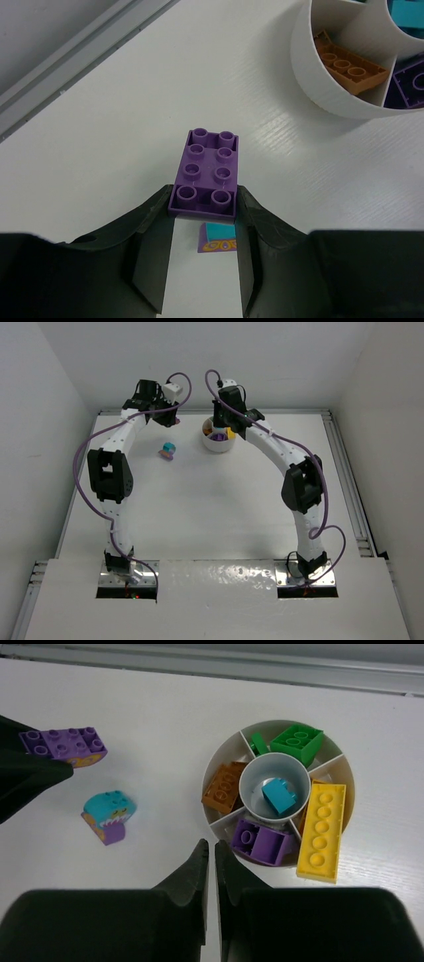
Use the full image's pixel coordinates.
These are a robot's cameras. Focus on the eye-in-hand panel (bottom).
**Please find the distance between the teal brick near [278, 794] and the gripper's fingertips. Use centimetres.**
12.8 centimeters

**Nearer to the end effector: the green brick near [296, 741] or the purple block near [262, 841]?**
the purple block

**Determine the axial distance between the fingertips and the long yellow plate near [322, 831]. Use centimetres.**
5.0 centimeters

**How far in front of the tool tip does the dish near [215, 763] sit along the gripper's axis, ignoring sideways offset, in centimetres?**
13.1 centimeters

